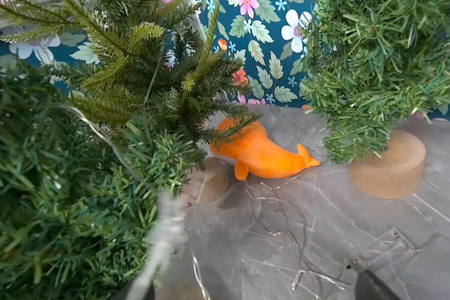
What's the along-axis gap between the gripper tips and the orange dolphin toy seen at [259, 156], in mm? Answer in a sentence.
The remaining forward travel before the fingers are even with the orange dolphin toy seen at [259, 156] is 319 mm.
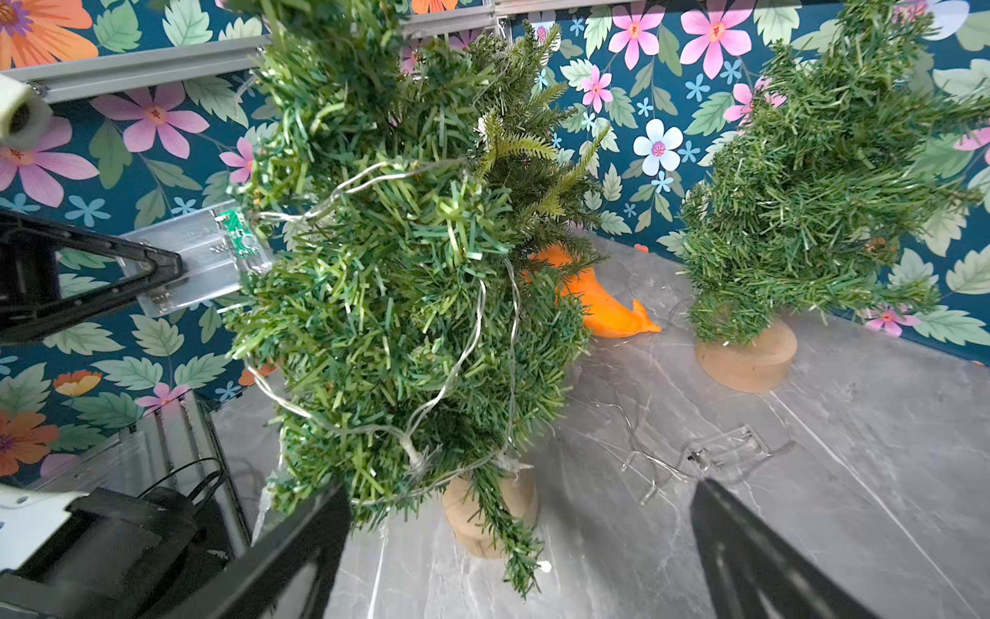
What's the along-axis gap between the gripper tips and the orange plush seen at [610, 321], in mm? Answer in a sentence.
The remaining forward travel before the fingers are even with the orange plush seen at [610, 321] is 381 mm.
